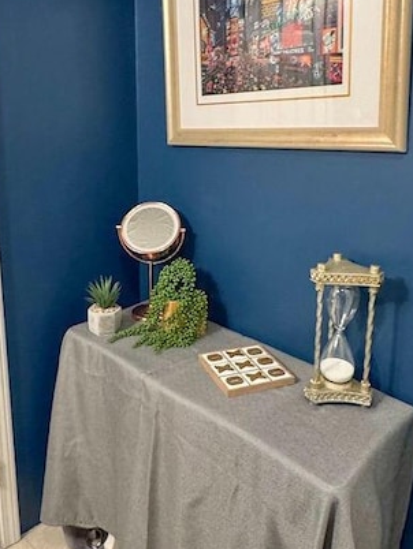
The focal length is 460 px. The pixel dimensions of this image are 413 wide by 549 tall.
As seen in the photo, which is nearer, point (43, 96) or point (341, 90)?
point (341, 90)

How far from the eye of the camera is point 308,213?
1.28 meters

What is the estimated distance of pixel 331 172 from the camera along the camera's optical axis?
3.96 ft

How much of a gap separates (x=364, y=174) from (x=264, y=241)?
365 millimetres

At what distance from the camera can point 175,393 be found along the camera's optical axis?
120 cm

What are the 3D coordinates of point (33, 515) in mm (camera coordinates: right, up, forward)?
(-635, -846, 1746)

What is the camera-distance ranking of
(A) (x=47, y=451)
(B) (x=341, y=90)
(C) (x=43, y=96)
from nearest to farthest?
(B) (x=341, y=90) → (C) (x=43, y=96) → (A) (x=47, y=451)

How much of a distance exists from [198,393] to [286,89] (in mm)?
828

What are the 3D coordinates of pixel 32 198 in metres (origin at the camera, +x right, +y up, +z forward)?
(-0.57, 0.26, 1.43)

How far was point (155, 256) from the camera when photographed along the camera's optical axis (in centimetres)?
150

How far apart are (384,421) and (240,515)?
0.38m

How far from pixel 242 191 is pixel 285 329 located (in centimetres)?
43

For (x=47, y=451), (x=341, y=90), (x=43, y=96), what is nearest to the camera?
(x=341, y=90)

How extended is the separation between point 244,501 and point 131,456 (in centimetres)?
39

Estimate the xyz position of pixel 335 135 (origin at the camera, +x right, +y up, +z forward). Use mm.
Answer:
(319, 358, 1148)

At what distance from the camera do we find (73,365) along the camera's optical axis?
149 centimetres

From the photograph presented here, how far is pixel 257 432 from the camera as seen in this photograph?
3.51 ft

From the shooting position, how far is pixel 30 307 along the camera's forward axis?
1519 mm

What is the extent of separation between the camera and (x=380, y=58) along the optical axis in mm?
1029

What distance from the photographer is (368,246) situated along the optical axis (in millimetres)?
1194

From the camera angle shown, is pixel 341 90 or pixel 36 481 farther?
pixel 36 481

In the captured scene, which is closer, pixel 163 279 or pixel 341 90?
pixel 341 90

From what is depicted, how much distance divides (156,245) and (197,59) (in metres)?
0.61
